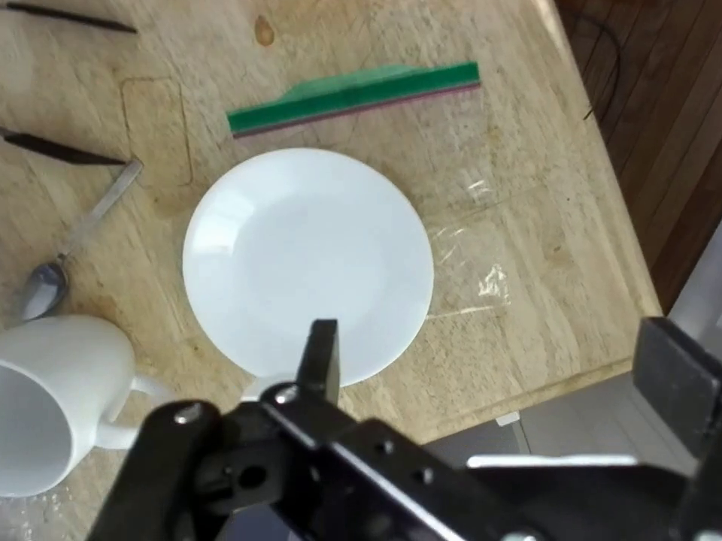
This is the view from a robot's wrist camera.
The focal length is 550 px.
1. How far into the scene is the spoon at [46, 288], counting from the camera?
The depth is 40.8 cm.
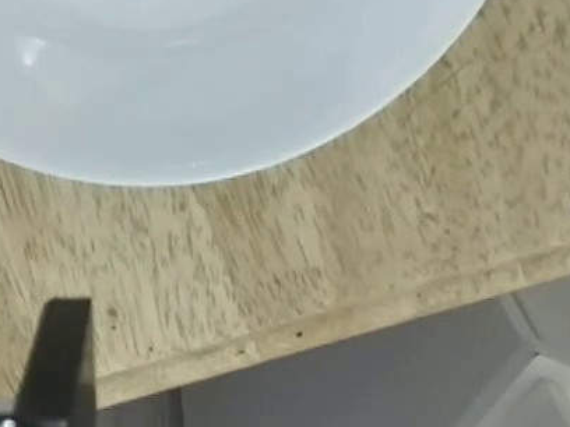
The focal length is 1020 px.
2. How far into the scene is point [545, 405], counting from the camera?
The depth is 43.0 cm.
